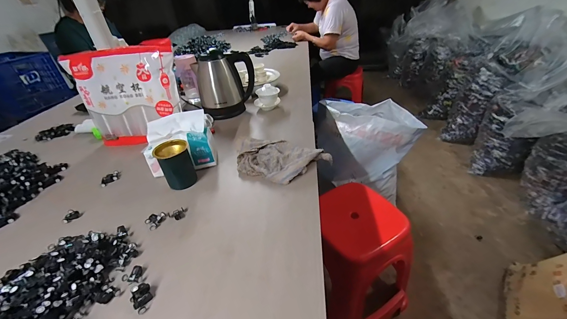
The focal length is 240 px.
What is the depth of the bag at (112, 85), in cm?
74.4
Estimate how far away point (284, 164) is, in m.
0.594
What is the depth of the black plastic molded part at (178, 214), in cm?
52.4
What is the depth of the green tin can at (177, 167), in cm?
59.3
